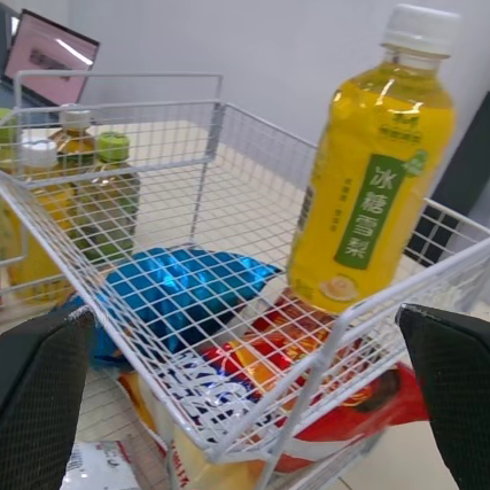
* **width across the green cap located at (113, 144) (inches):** 1
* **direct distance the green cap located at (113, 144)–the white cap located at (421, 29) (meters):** 0.27
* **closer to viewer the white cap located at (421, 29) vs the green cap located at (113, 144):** white cap
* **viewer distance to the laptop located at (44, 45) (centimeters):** 115
